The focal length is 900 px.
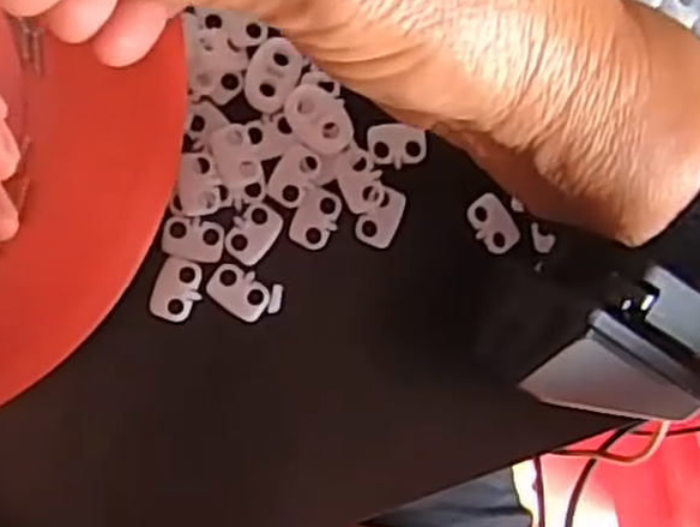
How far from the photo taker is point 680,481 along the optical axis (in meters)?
0.623

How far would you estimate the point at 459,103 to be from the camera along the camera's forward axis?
19.6 cm

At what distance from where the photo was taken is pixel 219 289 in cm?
27.3

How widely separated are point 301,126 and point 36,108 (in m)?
0.079

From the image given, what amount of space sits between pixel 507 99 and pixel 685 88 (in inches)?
1.65

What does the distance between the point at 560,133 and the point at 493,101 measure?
19 millimetres

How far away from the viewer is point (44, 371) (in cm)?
23.5

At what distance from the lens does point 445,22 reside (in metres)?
0.181

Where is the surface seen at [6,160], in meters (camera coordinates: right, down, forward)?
(-0.080, -0.024, 0.206)

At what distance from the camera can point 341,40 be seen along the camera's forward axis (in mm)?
180

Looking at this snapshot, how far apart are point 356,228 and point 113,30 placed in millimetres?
104

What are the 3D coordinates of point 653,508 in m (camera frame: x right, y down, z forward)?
(0.217, 0.176, 0.647)

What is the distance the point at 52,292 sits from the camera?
0.248m

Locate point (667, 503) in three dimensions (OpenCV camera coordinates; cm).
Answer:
(22.1, 16.9, 63.3)

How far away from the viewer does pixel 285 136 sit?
279mm

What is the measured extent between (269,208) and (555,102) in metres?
0.105

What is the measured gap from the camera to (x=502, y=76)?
7.62 inches
